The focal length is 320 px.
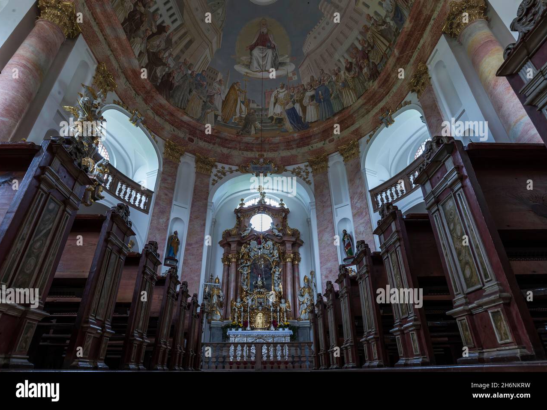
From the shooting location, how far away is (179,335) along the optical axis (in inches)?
283

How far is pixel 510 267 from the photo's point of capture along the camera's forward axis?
2.40m

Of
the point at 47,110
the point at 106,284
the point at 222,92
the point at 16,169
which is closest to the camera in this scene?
the point at 16,169

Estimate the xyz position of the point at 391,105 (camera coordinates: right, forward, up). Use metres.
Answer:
(4.87, 13.07, 4.10)

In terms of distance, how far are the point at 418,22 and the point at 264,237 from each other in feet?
35.9

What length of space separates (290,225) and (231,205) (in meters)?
3.51

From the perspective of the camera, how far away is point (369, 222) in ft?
39.7

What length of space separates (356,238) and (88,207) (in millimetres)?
9609

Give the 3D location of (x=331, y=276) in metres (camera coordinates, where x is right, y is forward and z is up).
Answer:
(2.28, 12.52, -2.84)

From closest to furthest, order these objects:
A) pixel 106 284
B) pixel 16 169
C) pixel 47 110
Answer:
pixel 16 169, pixel 106 284, pixel 47 110

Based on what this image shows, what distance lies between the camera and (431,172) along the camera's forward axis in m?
3.28

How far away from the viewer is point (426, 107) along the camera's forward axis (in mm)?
10854

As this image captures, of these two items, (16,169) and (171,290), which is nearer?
(16,169)

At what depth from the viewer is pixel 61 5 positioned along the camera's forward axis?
8.66m

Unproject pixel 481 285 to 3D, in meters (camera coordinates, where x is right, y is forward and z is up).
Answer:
(1.65, 2.51, -0.64)

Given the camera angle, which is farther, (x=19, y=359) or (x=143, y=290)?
(x=143, y=290)

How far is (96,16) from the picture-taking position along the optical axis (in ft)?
34.5

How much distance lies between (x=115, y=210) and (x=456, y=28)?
10.4 metres

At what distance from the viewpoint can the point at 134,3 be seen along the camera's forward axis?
11.8 m

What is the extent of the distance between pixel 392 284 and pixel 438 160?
1.77 metres

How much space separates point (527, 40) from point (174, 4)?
14.3 m

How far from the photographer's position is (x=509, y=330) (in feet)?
7.31

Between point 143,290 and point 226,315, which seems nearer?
point 143,290
